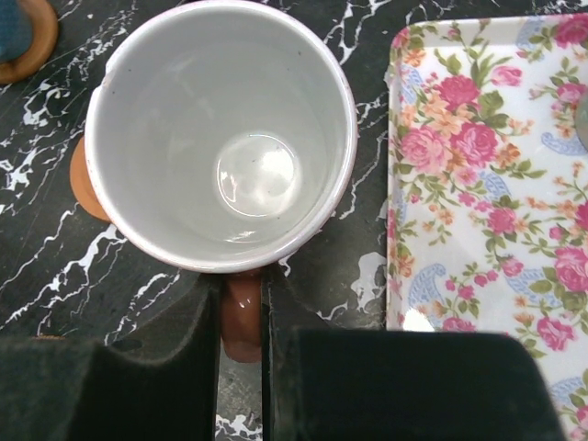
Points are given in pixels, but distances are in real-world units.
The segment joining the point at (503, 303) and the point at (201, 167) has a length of 20.5 centimetres.
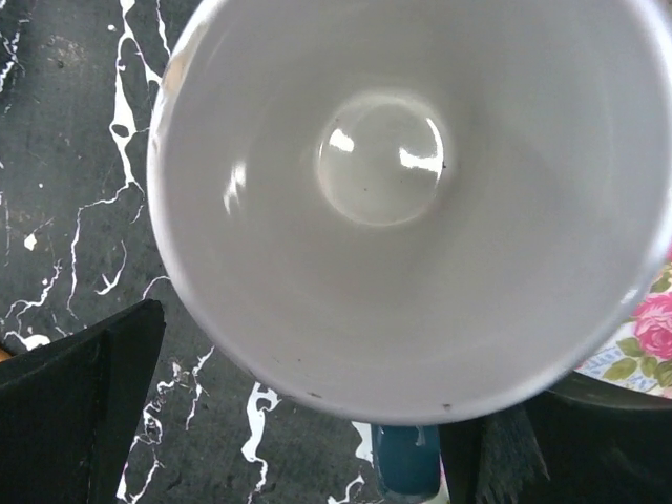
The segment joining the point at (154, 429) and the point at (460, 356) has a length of 18.1 centimetres.
